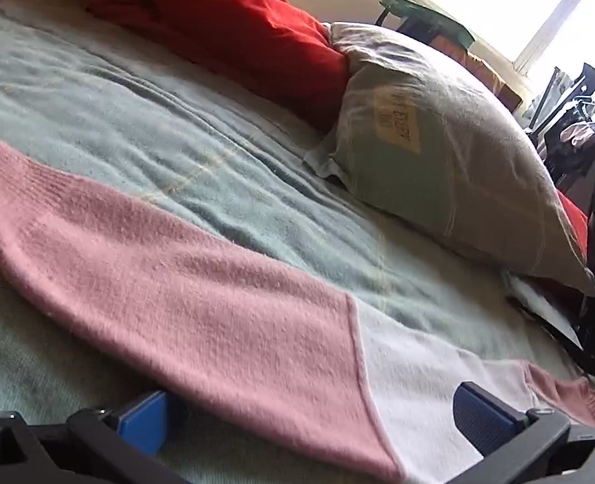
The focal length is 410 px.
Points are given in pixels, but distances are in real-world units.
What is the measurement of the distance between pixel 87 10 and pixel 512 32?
2262mm

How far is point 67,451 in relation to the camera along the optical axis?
3.01 inches

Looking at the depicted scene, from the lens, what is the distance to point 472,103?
0.556m

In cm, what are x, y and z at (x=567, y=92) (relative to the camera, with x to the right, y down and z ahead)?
(123.2, -73.7, 153.8)

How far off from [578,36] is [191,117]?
8.457ft

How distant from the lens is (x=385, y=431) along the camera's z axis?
6.62 inches

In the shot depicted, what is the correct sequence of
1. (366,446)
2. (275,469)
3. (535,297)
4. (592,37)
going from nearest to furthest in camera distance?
(275,469) < (366,446) < (535,297) < (592,37)

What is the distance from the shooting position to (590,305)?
1.791 ft

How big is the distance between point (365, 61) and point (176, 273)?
50.2 cm

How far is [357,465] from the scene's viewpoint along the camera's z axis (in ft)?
0.468

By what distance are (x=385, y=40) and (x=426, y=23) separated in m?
1.020

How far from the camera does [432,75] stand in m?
0.573

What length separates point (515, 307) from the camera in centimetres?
46.0

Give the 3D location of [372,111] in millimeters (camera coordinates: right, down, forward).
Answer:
(89, -162, 485)

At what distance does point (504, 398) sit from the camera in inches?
10.12

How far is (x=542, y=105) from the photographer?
1746mm

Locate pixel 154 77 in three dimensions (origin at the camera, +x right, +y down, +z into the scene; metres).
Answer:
(-0.157, -0.182, 0.410)

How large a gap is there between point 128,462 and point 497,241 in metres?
0.497

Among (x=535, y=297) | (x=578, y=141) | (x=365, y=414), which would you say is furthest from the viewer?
(x=578, y=141)

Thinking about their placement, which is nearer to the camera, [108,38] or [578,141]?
[108,38]

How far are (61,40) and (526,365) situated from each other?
1.924ft

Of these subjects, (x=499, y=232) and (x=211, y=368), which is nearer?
(x=211, y=368)

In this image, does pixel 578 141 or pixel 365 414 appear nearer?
pixel 365 414
